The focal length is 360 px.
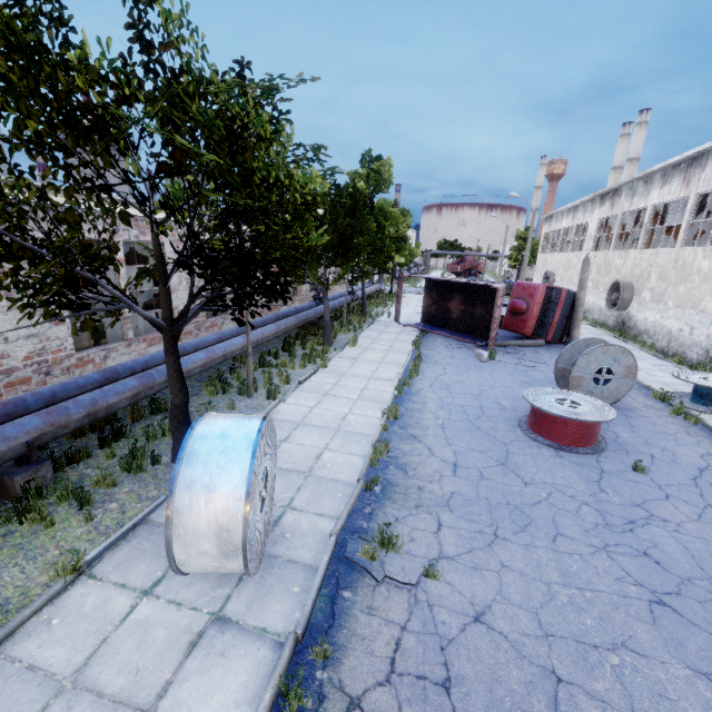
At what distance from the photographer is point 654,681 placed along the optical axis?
12.7ft

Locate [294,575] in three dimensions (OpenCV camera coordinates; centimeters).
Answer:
(-85, 302, 489)

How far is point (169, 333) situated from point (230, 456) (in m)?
3.50

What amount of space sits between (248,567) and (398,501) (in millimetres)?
3090

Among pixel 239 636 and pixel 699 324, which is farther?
pixel 699 324

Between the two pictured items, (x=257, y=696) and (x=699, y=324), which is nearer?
(x=257, y=696)

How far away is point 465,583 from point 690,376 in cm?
1238

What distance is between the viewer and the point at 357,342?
1775cm

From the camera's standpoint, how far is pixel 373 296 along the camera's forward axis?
3394 centimetres

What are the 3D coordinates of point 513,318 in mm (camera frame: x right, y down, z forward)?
(8706, -2061, 19688)

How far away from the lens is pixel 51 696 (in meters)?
3.46

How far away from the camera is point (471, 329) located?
65.7 ft

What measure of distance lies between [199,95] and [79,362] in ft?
27.4

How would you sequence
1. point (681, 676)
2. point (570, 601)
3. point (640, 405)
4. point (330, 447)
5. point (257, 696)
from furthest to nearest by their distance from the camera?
point (640, 405), point (330, 447), point (570, 601), point (681, 676), point (257, 696)

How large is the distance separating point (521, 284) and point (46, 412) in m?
20.2

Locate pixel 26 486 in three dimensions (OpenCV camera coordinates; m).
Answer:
(-5.43, 2.15, 5.86)

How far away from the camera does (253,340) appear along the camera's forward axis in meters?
12.6

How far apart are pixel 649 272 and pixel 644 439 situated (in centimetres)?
1672

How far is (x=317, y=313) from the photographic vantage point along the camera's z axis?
61.7ft

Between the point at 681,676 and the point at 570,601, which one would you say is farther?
the point at 570,601

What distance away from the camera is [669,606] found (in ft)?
15.6

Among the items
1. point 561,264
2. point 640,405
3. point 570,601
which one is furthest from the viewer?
point 561,264

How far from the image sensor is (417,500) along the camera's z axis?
6.54 m
